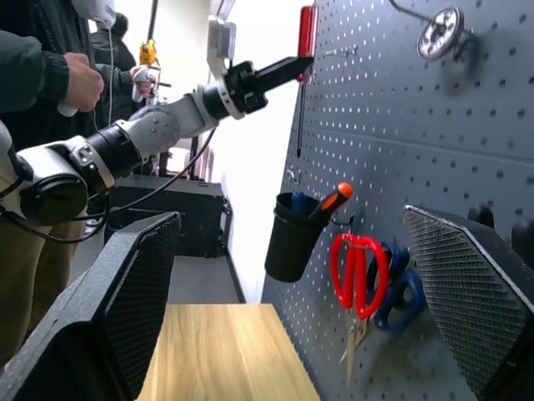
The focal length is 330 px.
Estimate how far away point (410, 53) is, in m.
0.369
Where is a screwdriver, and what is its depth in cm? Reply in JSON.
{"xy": [335, 200], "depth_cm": 43.2}
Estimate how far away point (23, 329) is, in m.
0.892
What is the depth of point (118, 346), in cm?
6.4
